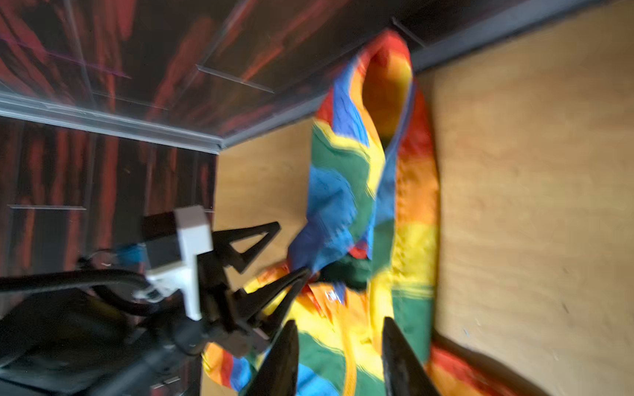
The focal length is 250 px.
- Of the two, point <244, 125> and point <159, 298>, which is closest to the camera?
- Point <159, 298>, it seems.
- For this image, is point <107, 174> less than 110 cm away from the camera?
- Yep
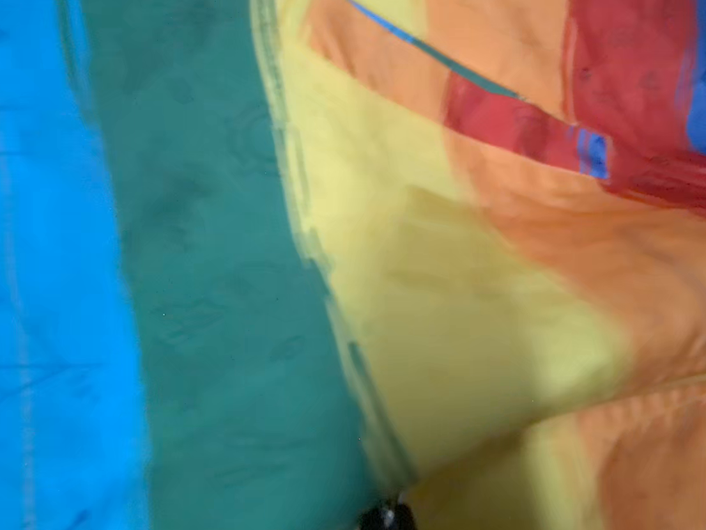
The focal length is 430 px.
- Of the two, point <352, 176> and point <604, 91>, which is closest to the camera?
- Point <352, 176>, it seems.
- For this image, is point <32, 206> less than 7 cm away from the camera?
- Nope
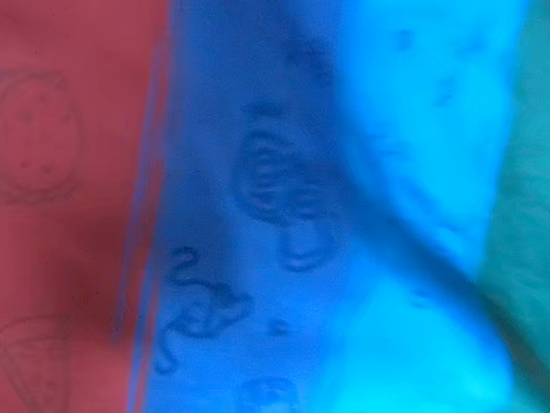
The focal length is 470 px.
- Of the two, point <536, 280> and point <243, 360>, which is closest to the camera?
- Point <243, 360>, it seems.
- For this image, is point <286, 358> less than 7 cm away from the camera?
- Nope
